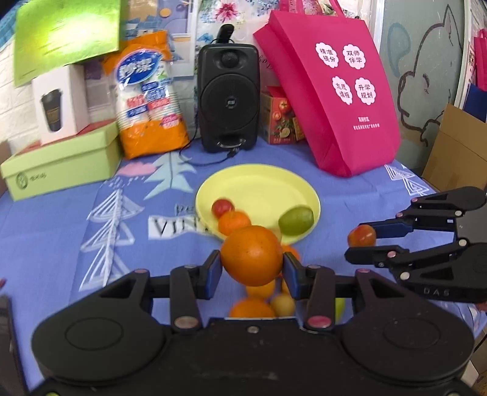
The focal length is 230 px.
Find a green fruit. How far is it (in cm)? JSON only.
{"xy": [295, 219], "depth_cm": 28.4}
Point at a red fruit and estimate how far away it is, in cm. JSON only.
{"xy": [222, 206], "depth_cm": 30.1}
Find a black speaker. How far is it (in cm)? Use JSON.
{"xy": [229, 97], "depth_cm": 40.8}
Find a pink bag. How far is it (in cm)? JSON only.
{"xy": [334, 91], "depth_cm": 41.6}
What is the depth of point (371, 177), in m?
0.443
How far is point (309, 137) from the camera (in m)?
0.442
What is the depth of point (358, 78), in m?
0.458
